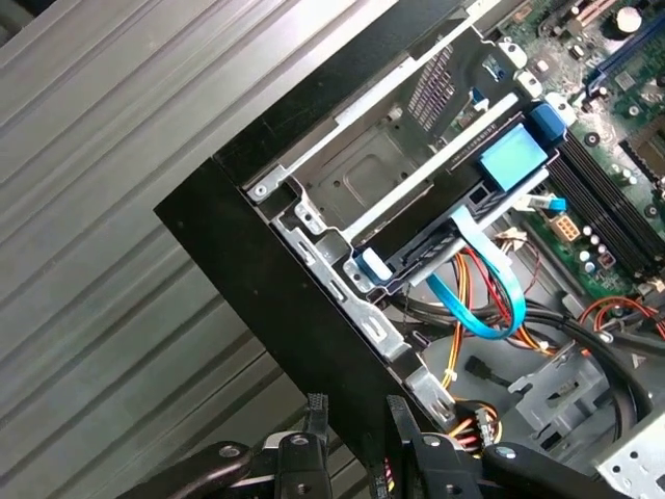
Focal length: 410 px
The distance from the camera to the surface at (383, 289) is 0.194 meters.
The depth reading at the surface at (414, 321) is 0.285 meters.
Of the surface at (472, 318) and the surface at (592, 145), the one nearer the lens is the surface at (472, 318).
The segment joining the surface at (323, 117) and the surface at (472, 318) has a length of 0.136 meters.
